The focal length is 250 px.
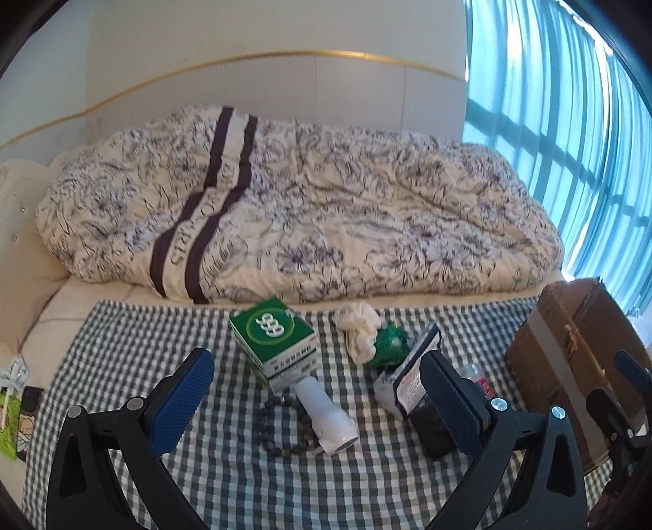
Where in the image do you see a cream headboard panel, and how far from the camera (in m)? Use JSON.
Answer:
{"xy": [359, 90], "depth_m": 0.834}

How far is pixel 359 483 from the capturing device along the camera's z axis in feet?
0.68

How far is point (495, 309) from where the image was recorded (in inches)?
15.53

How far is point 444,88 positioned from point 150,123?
122.2 cm

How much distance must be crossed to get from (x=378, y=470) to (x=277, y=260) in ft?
1.17

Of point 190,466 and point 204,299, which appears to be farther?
point 204,299

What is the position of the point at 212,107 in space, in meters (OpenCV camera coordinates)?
(-0.332, -0.550, 0.615)

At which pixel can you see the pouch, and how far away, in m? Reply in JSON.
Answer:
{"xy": [412, 383], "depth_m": 0.274}

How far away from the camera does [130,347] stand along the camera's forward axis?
339 mm

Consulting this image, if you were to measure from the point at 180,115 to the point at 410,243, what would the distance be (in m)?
0.77

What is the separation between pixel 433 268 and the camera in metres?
0.41

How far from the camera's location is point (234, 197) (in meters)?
0.58

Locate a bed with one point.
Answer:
(73,302)

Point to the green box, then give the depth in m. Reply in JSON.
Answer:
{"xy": [274, 338], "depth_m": 0.285}

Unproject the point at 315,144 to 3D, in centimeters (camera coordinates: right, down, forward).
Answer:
(-0.3, -41.4, 69.3)

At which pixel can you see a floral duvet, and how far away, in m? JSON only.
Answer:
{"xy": [310, 212], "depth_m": 0.575}

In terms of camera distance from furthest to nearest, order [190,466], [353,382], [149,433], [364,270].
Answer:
1. [364,270]
2. [353,382]
3. [190,466]
4. [149,433]

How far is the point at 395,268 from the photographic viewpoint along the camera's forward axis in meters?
0.42

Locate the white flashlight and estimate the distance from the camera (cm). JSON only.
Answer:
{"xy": [326, 416], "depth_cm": 24.7}

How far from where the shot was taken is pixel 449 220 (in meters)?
0.50

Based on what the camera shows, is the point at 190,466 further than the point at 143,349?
No

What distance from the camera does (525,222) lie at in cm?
46.2

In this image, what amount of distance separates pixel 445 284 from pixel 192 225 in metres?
0.53
